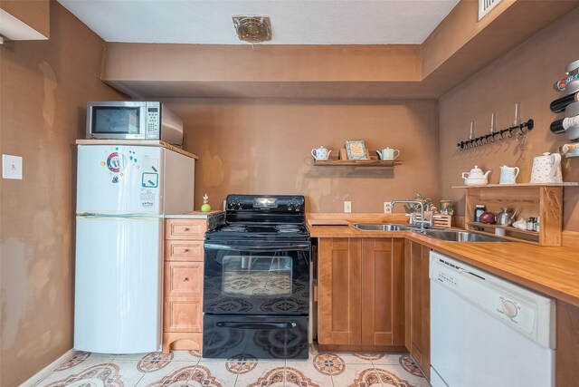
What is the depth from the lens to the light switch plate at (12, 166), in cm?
137.0
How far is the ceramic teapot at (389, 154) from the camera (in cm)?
228.7
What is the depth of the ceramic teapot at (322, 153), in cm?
228.5
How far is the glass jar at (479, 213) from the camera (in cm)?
180.7
